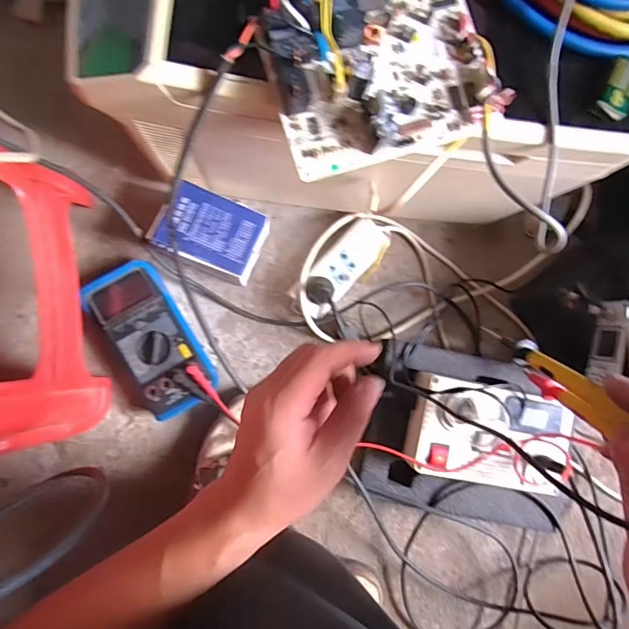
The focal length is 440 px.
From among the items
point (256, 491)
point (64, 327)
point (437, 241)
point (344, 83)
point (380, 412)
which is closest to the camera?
point (256, 491)

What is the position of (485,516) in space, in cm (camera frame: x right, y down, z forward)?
(22.5, 26.5, 57.9)

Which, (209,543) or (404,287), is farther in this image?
(404,287)

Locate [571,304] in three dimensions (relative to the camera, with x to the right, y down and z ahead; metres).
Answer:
(0.320, -0.012, 0.539)

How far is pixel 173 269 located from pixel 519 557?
0.632 m

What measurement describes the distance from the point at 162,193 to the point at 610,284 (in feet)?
1.918

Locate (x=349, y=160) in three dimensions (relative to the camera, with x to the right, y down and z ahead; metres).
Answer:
(0.026, -0.113, 0.323)

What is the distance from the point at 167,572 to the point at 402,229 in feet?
1.670

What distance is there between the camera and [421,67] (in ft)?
1.092

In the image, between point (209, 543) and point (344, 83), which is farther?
point (344, 83)

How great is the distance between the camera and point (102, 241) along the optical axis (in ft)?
1.967

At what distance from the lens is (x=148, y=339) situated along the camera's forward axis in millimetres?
560

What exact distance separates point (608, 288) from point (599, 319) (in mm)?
39

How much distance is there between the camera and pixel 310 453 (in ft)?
0.875

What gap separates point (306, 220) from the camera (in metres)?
0.632

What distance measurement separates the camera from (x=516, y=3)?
33.2cm

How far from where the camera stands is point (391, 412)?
585mm

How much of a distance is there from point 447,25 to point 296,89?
143 millimetres

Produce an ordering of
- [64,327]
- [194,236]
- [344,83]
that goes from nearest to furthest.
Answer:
[344,83], [64,327], [194,236]

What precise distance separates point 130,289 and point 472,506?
55.5 cm

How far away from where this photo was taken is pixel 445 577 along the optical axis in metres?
0.623

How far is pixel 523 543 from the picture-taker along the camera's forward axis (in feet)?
2.087
